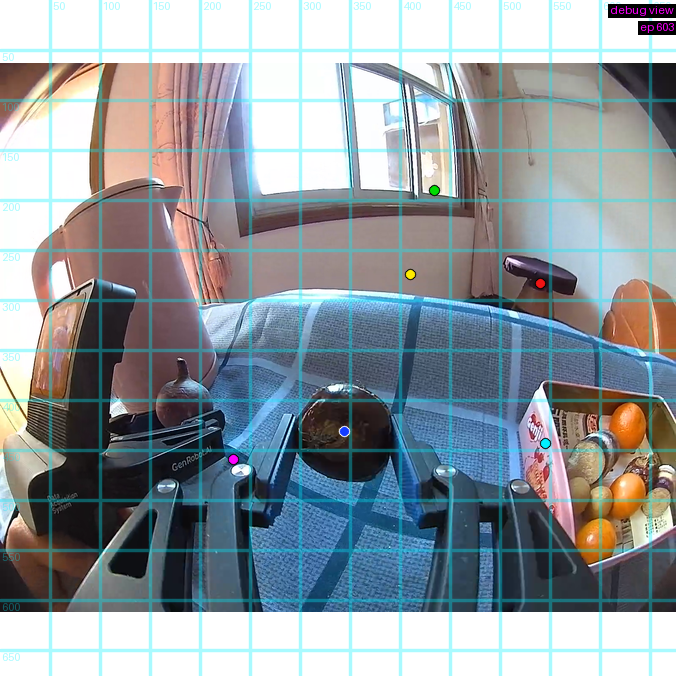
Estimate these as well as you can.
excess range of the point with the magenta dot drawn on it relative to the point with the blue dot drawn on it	68 millimeters.
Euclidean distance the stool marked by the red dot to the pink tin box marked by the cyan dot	1830 millimeters.
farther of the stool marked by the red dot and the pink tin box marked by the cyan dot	The stool.
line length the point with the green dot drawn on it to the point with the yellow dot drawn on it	738 millimeters.
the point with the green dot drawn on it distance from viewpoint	1537 millimeters.
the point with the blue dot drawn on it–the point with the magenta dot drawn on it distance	116 millimeters.
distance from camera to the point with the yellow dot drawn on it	1541 millimeters.
